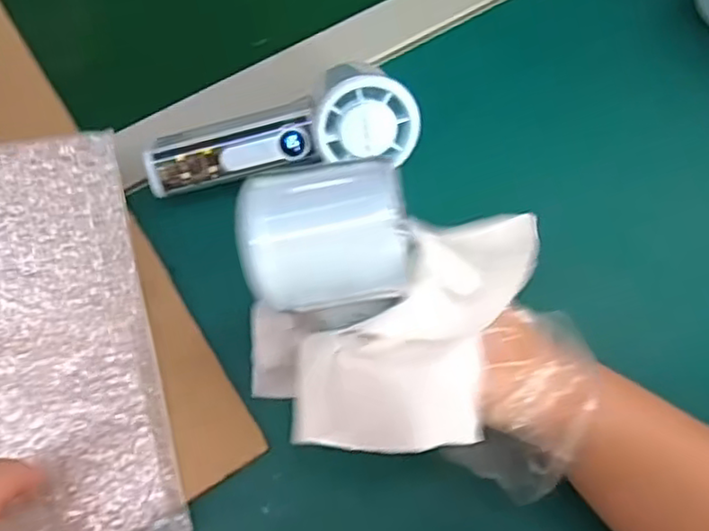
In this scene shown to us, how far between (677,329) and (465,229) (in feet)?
1.062

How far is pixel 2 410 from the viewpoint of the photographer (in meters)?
0.321

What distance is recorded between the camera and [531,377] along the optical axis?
30.1 centimetres

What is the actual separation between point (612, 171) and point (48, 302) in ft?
1.405

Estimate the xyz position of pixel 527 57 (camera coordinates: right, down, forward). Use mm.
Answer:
(143, -175, 575)

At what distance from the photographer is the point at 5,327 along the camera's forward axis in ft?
1.076

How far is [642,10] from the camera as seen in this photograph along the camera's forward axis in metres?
0.514

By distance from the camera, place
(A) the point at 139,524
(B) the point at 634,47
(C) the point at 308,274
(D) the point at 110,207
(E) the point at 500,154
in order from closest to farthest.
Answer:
(C) the point at 308,274, (A) the point at 139,524, (D) the point at 110,207, (B) the point at 634,47, (E) the point at 500,154

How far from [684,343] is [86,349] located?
1.413 feet

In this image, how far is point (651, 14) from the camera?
51.2cm

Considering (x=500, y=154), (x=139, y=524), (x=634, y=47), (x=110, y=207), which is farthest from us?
(x=500, y=154)

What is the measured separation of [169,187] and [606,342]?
1.248 ft

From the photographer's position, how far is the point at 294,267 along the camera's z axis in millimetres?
250

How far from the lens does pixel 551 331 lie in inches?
12.68

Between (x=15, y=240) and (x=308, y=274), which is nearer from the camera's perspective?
(x=308, y=274)

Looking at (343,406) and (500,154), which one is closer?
(343,406)

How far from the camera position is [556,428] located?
297 mm

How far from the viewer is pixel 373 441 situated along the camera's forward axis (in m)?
0.272

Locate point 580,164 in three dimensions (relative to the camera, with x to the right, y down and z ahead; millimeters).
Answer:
(182, -83, 565)

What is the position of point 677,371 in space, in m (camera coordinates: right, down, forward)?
(0.243, 0.079, 0.544)

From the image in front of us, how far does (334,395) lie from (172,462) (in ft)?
0.362

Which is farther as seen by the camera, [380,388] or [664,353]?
[664,353]

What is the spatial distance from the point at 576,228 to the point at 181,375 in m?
0.364
